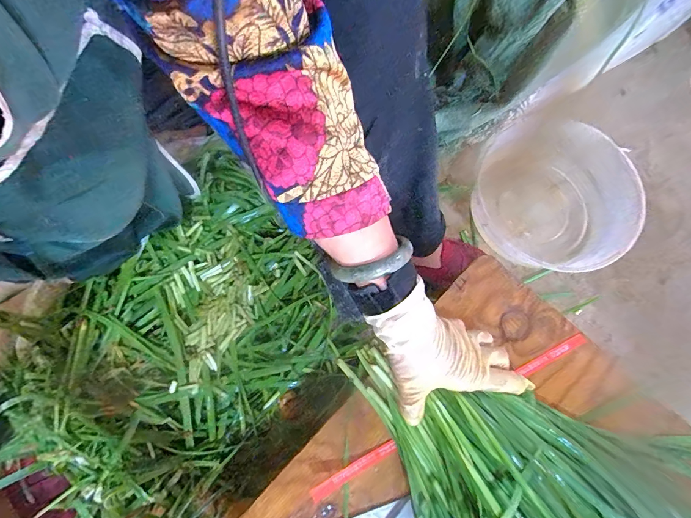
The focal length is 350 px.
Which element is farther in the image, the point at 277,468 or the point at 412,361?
the point at 277,468

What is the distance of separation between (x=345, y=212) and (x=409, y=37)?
454 mm

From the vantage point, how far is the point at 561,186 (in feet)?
2.149

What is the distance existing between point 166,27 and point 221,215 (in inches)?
14.68

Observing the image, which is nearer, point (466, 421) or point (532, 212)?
point (466, 421)

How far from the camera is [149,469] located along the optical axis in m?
0.459

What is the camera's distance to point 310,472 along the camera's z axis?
0.367 meters

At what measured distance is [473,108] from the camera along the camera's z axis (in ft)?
1.625

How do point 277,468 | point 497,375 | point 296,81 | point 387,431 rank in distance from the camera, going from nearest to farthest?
1. point 296,81
2. point 497,375
3. point 387,431
4. point 277,468

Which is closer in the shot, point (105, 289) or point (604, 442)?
point (604, 442)

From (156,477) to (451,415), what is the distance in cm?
39.5

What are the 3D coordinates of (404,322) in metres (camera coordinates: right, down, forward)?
(0.050, 0.054, 0.297)

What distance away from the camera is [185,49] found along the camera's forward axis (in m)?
0.189

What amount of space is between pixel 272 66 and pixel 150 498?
1.744 feet

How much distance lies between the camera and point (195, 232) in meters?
0.514

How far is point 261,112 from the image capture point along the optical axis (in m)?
0.219

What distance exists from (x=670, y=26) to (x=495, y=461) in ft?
2.782

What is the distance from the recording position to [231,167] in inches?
21.22

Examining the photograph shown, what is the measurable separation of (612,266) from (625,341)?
0.159 meters

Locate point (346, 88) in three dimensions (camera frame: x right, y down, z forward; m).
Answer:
(0.000, -0.118, 0.243)

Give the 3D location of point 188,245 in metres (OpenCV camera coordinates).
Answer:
(-0.220, -0.018, 0.494)

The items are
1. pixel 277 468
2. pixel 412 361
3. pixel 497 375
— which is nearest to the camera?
pixel 412 361

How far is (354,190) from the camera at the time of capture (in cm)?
25.0
